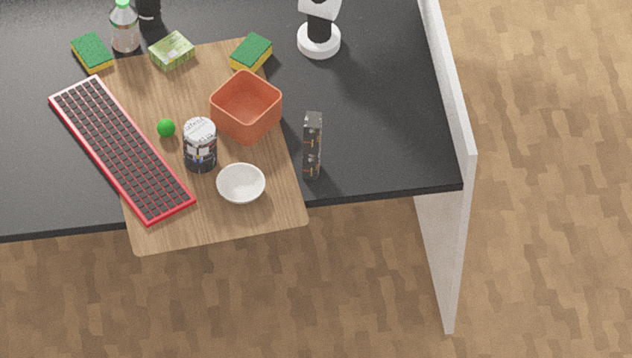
- The bin less wide than 0.34ft?
- no
